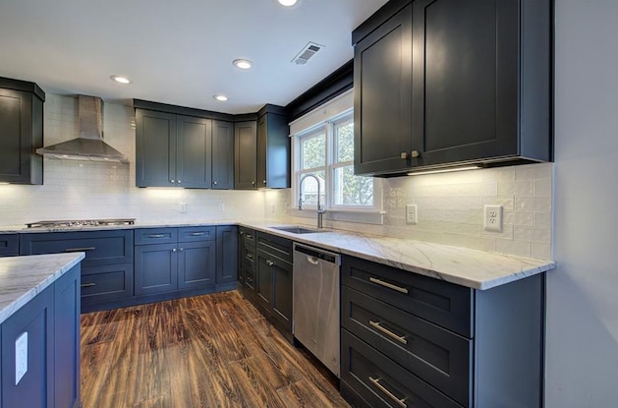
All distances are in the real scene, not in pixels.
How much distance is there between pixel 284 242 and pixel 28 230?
8.12 ft

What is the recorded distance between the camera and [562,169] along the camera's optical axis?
1.27 metres

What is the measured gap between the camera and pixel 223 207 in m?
4.14

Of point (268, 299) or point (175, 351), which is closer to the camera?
point (175, 351)

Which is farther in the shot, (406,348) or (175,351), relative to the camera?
(175,351)

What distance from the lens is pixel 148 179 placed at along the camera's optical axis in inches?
134

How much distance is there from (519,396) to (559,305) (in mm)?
438

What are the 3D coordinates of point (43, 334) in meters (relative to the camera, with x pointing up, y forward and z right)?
(-0.49, 1.03, -0.99)

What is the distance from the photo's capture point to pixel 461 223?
1.66 m

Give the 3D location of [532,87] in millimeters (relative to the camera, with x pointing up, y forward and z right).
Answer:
(493, 1180, 939)

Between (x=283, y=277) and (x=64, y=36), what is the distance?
2460mm

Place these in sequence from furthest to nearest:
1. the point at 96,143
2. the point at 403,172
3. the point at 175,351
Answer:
the point at 96,143
the point at 175,351
the point at 403,172

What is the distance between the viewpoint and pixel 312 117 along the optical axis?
10.1 ft

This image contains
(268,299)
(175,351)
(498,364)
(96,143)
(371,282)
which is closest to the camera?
(498,364)

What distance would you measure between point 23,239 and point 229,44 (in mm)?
2663

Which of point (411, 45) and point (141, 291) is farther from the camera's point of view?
point (141, 291)

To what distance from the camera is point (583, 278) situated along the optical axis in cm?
120

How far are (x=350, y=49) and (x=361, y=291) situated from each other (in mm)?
1823

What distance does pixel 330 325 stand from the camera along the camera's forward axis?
70.3 inches

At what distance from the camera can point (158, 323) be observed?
8.73 feet

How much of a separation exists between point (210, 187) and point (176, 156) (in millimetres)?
575

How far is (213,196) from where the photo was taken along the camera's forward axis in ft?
13.4

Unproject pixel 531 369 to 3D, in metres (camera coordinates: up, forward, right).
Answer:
(-0.74, 1.26, 0.99)
